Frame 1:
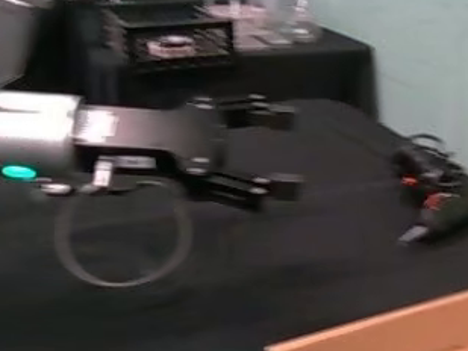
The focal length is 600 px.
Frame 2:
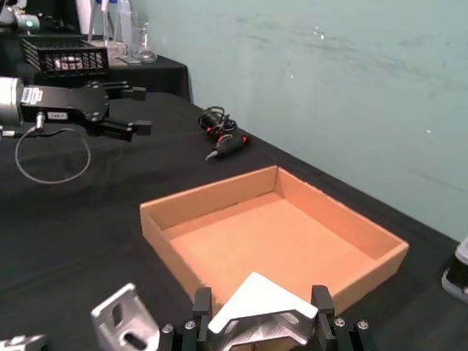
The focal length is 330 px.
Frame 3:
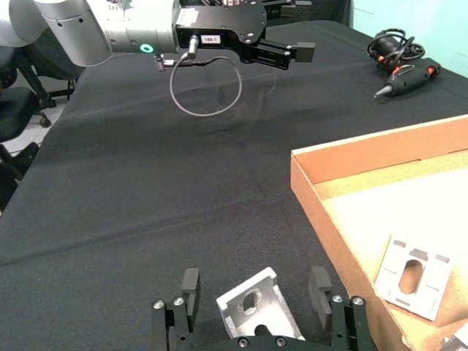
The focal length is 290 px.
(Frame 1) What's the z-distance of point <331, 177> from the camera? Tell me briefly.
63.5 cm or so.

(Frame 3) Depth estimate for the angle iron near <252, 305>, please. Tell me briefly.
That's 17.3 cm.

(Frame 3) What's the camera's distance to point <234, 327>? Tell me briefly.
15.3 cm.

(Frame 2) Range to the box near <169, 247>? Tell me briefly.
Estimated at 30.5 cm.

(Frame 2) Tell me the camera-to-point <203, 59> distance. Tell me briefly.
It's roughly 128.3 cm from the lens.

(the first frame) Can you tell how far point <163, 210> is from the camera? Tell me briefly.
That's 57.2 cm.

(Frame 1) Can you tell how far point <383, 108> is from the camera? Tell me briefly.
Its depth is about 135.8 cm.

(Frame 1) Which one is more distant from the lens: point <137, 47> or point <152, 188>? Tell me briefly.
Point <137, 47> is deeper.

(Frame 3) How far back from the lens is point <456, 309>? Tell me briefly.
17.6 cm from the camera.

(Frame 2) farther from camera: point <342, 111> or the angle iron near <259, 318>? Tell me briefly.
I'd go with point <342, 111>.

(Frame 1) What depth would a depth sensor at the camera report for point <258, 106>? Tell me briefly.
It's about 45.9 cm away.

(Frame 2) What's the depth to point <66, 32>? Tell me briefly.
Somewhere near 130.0 cm.

